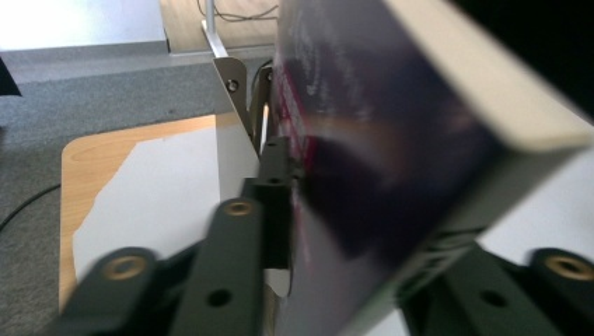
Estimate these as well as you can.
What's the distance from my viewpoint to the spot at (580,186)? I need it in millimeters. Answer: 414
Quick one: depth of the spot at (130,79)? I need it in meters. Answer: 1.415
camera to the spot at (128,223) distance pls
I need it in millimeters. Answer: 289
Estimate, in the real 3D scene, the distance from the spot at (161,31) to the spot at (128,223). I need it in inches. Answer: 59.6
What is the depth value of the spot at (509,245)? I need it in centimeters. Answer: 33.3
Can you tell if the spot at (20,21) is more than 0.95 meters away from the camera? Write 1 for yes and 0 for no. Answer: 1
